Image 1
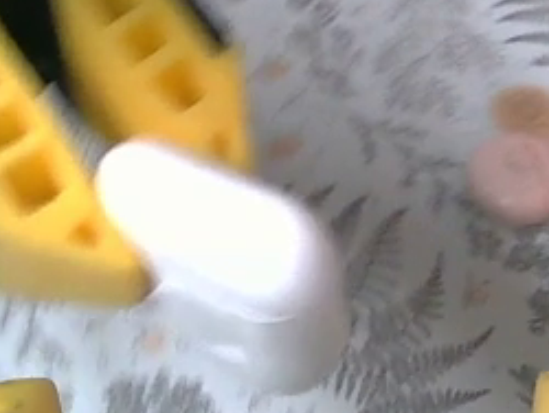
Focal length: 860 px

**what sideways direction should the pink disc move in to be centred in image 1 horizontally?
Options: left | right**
left

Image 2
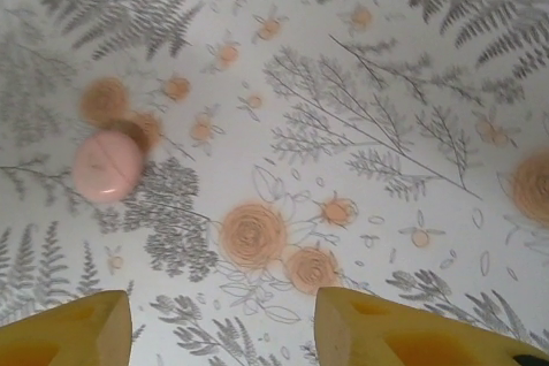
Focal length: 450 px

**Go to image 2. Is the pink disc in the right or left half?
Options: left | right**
left

